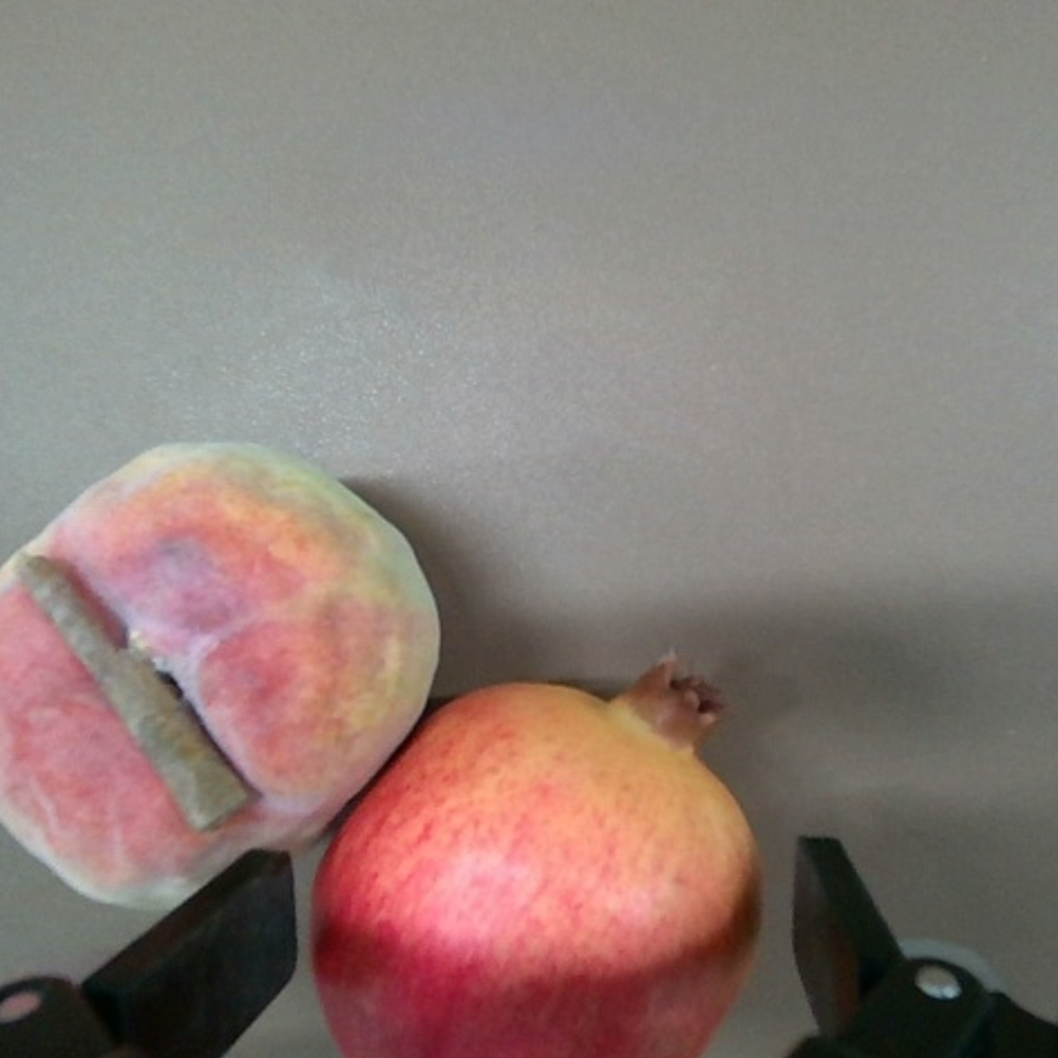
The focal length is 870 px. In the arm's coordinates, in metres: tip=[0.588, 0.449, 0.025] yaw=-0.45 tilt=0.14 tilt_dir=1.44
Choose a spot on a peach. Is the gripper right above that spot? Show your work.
Peach: at (227, 569)
Where the gripper would land: (550, 855)
Error right in the picture: about -0.039 m
Error up in the picture: about 0.056 m
Picture right, in the arm's axes = (cos(yaw), sin(yaw)) = (cos(-0.45), sin(-0.45)) = (0.900, -0.435)
Picture up, in the arm's axes = (-sin(yaw), cos(yaw)) = (0.435, 0.900)
Move = error right * picture right + error up * picture up = -0.039 * (0.900, -0.435) + 0.056 * (0.435, 0.900) = (-0.011, 0.067) m
Goal = tip + move = (0.588, 0.449) + (-0.011, 0.067) = (0.577, 0.516) m
Distance to move = sqrt((-0.011)^2 + 0.067^2) = 0.068 m
Lined up (within 0.02 m)? 0.068 >= 0.02, so no
